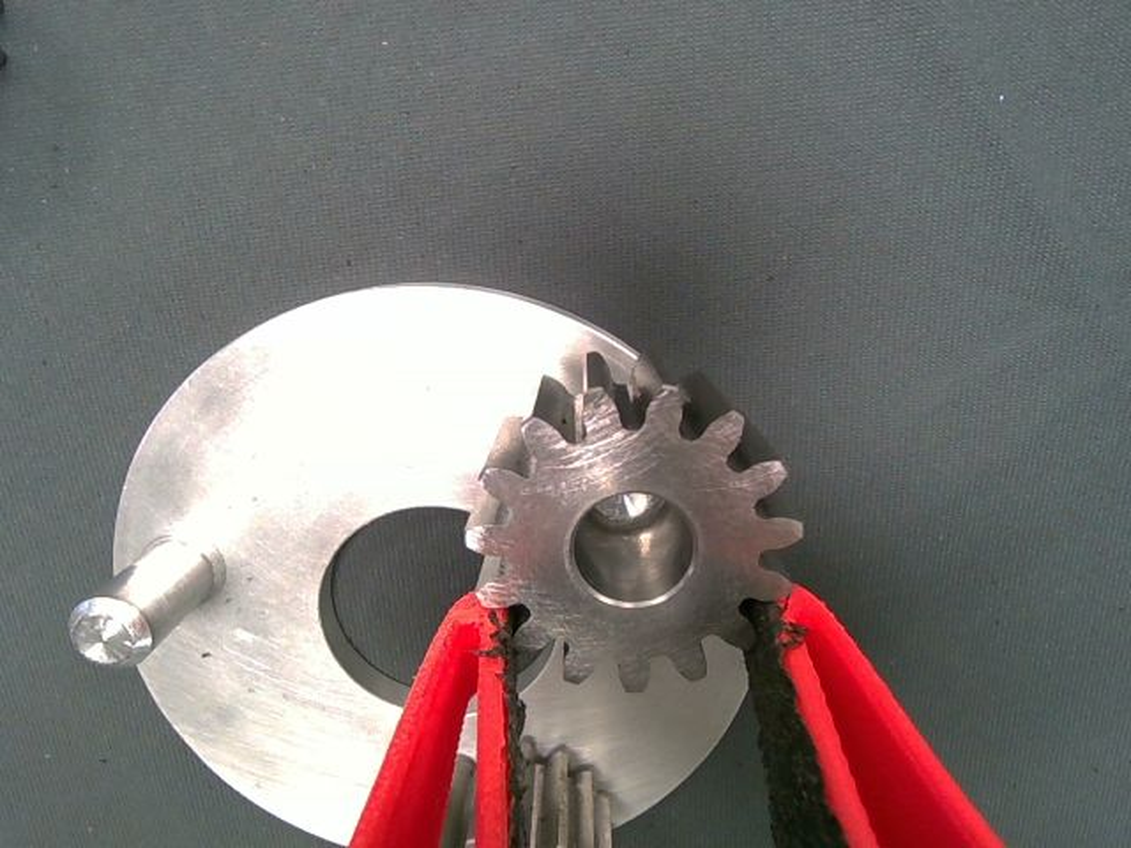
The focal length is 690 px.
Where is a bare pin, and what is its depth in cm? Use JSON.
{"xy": [142, 599], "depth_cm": 11.9}
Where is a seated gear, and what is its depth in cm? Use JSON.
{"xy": [557, 808], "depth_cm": 13.8}
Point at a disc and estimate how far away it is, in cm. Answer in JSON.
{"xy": [265, 460], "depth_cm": 13.3}
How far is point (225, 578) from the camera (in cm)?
14.0
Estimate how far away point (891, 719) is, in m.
0.07
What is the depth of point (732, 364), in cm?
13.6
